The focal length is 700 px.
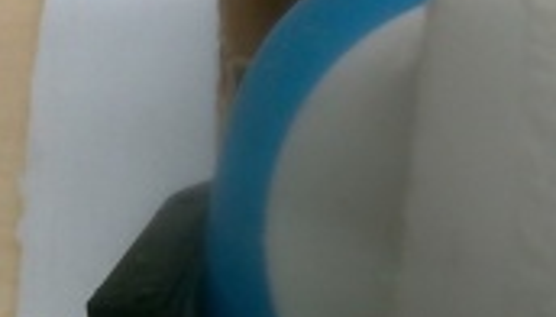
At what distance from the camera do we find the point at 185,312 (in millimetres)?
76

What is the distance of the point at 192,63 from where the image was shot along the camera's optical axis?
392 millimetres

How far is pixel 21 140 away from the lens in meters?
0.406

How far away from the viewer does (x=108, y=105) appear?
15.56 inches

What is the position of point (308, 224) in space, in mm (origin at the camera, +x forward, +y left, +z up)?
(65, -3, -6)

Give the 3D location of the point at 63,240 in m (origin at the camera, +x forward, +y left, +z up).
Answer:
(0.388, 0.112, -0.044)

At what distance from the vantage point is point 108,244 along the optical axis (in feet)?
1.259

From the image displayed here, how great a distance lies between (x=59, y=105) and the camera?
0.399 m

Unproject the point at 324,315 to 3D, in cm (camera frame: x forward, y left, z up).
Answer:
(6.4, -0.4, -1.4)

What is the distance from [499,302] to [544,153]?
1.3 cm

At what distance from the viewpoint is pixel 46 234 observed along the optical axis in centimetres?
38.9

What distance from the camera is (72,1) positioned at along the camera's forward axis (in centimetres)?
40.7

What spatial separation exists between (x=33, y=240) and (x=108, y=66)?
10.2 cm

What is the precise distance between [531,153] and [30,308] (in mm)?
371

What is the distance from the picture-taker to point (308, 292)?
2.55 inches
